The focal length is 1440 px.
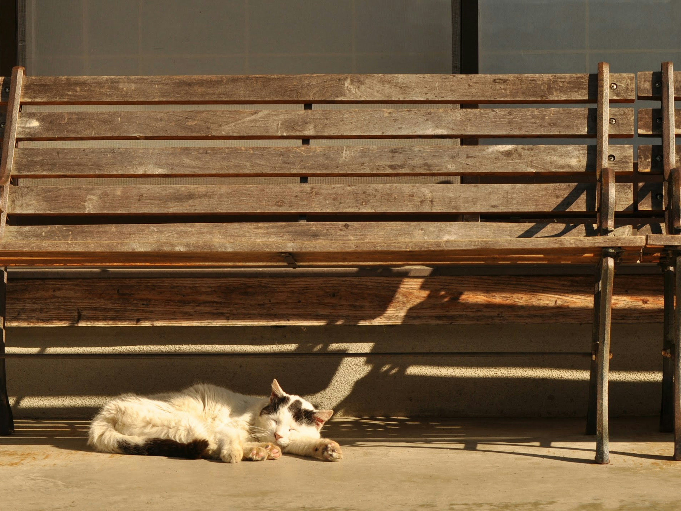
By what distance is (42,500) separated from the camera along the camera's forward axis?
150 inches

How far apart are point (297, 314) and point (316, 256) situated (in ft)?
3.34

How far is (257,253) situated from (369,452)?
0.87 m

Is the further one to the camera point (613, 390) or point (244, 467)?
point (613, 390)

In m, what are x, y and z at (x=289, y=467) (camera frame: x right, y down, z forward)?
(-0.16, 0.68, 4.64)

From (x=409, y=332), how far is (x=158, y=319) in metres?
1.19

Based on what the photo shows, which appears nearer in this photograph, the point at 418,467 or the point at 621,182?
the point at 418,467

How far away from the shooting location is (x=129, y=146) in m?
7.70

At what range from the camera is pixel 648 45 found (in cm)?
729

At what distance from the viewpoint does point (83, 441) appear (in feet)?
17.7

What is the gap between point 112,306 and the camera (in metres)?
5.92

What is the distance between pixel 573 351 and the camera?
6.44 metres

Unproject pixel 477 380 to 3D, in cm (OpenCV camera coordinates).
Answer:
(61, 56, 641)

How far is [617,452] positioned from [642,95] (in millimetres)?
1658

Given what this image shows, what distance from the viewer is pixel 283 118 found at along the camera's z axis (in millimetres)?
6012

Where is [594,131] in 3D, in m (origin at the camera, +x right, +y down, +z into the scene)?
(1.03, -0.51, 5.84)

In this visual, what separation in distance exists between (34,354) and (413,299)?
60.4 inches

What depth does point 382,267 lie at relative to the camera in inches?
251

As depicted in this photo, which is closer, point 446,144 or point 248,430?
point 248,430

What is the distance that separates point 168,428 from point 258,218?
2.66 m

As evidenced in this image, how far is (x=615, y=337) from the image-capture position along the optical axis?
6.42 meters

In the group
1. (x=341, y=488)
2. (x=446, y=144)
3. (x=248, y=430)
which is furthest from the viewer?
(x=446, y=144)

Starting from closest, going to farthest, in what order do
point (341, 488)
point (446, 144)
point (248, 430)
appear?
1. point (341, 488)
2. point (248, 430)
3. point (446, 144)
